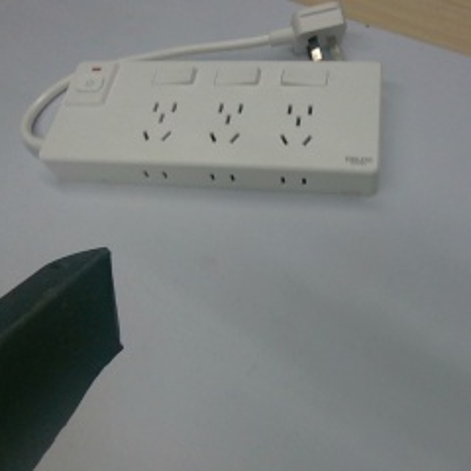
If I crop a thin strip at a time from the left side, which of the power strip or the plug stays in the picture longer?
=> the plug
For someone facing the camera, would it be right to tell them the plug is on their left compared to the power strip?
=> yes
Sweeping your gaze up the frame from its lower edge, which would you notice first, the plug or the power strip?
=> the power strip
